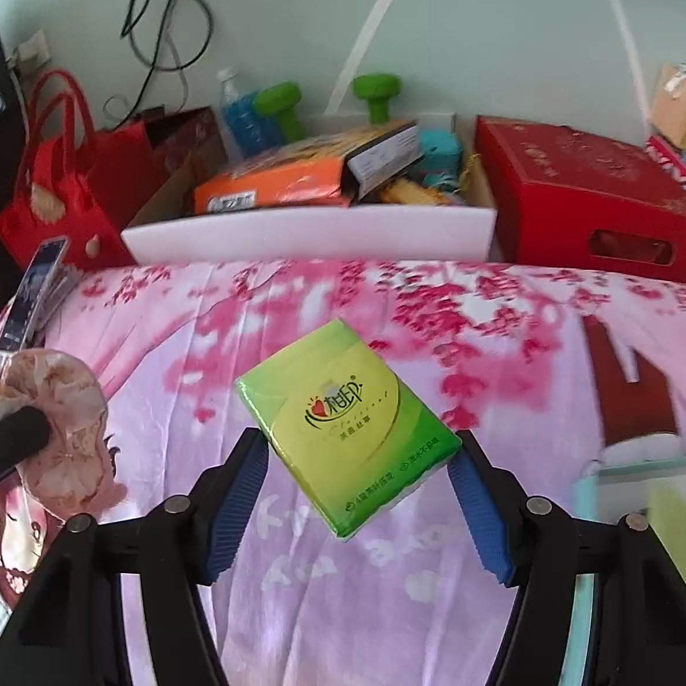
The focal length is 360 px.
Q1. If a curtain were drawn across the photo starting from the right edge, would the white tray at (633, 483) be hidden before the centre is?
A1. yes

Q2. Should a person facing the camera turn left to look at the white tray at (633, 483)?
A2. yes

